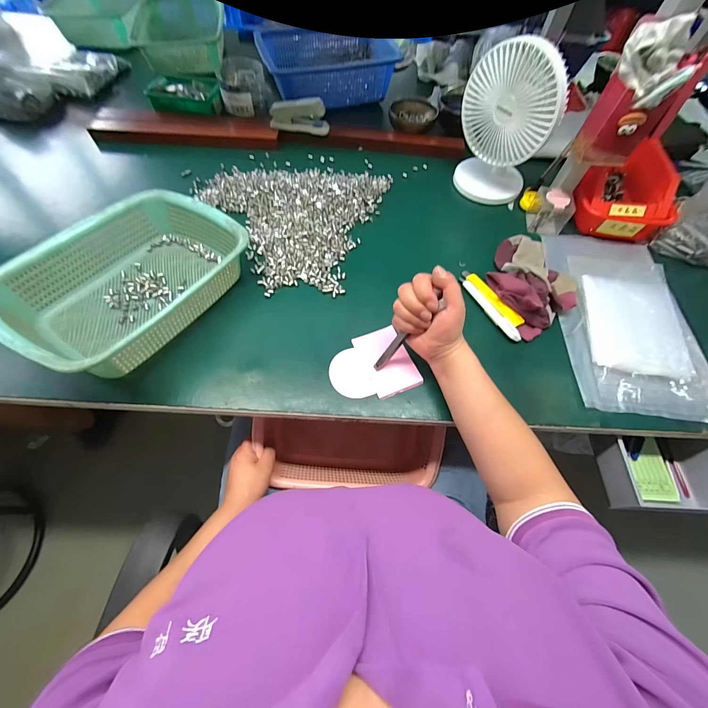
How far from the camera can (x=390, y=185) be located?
658 millimetres

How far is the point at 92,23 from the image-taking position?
823mm

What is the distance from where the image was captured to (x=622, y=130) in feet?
1.519

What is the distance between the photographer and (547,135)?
50.8cm

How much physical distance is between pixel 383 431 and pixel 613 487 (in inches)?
13.41

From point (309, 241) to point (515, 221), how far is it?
409mm

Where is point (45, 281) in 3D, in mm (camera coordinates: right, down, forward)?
(-433, -101, 445)

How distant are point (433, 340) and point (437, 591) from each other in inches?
9.79

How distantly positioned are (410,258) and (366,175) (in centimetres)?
24.0

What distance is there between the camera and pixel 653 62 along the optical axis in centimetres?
40.7

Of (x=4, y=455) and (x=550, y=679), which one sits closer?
(x=550, y=679)

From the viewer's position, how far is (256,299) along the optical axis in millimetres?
497

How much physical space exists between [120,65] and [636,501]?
1.451 m

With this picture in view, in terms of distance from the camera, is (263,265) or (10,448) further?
(10,448)

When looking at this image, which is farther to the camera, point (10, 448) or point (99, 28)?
point (10, 448)

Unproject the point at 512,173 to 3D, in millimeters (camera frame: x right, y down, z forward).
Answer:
(335, -382, 671)

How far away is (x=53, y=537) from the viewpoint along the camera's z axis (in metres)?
1.014

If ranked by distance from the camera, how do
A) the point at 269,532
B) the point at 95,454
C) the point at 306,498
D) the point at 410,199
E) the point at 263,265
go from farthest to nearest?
the point at 95,454
the point at 410,199
the point at 263,265
the point at 306,498
the point at 269,532

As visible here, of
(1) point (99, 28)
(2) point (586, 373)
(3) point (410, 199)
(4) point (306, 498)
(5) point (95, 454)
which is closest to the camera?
(4) point (306, 498)

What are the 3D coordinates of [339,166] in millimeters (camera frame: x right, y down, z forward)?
(-32, -403, 681)

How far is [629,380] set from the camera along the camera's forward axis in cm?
43.0

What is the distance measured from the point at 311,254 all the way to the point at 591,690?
0.542 m

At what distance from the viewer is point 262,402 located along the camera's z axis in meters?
0.414
